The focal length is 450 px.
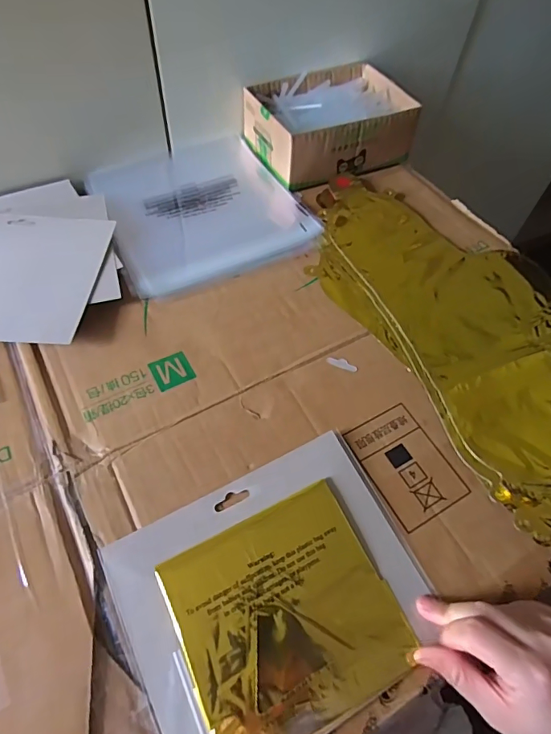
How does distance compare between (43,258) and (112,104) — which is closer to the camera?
(43,258)

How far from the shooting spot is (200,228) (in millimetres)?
506

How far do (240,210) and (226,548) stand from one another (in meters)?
0.374

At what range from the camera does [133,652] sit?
289 mm

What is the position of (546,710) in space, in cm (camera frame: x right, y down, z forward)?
(14.9, 18.9, 24.7)

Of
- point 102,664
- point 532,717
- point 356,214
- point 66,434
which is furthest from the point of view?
point 356,214

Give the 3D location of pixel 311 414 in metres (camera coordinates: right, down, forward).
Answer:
(0.031, 0.041, 0.385)

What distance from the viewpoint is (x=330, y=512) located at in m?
0.334

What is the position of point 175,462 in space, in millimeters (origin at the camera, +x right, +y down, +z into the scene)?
(-79, 75, 355)

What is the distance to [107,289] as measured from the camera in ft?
1.408

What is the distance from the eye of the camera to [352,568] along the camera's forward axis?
0.319 meters

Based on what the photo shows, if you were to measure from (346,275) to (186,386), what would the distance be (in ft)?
0.686

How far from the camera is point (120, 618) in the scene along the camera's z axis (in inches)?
11.66

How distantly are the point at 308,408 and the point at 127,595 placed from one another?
19.5 cm

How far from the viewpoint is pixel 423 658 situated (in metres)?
0.287

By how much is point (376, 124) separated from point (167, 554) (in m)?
0.515

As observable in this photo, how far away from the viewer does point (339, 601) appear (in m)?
0.307

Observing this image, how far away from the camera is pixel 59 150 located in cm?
66.3

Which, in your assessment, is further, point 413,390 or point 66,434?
point 413,390

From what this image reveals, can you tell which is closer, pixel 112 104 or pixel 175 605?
pixel 175 605

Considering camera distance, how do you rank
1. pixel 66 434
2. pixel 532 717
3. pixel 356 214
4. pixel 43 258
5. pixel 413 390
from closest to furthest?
pixel 532 717
pixel 66 434
pixel 413 390
pixel 43 258
pixel 356 214

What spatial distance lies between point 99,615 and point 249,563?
104 mm

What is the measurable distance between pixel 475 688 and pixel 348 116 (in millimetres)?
567
